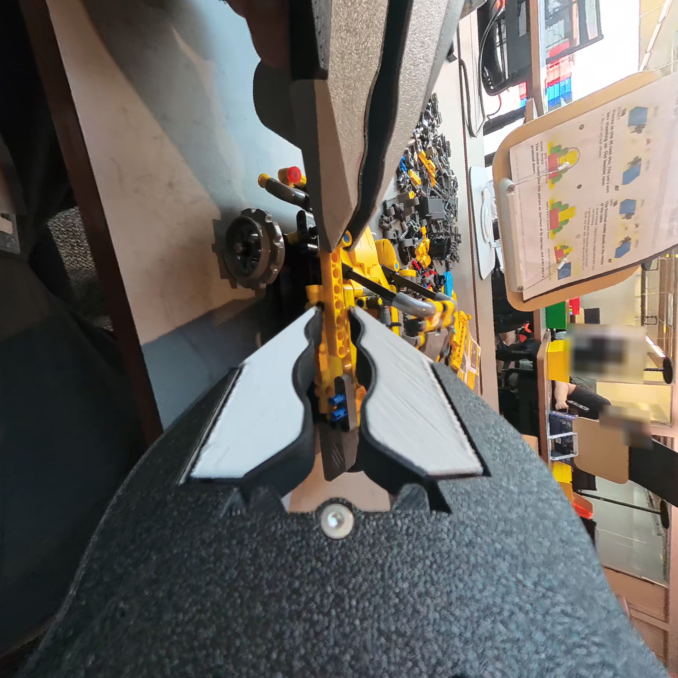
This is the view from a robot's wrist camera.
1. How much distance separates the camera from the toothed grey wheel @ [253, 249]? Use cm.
14.8
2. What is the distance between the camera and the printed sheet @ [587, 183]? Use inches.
18.4
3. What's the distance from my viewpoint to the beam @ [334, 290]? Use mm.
143
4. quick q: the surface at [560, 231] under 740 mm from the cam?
Yep.
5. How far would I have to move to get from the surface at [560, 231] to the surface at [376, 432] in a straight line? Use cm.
62.3
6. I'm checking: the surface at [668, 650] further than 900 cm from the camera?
Nope.
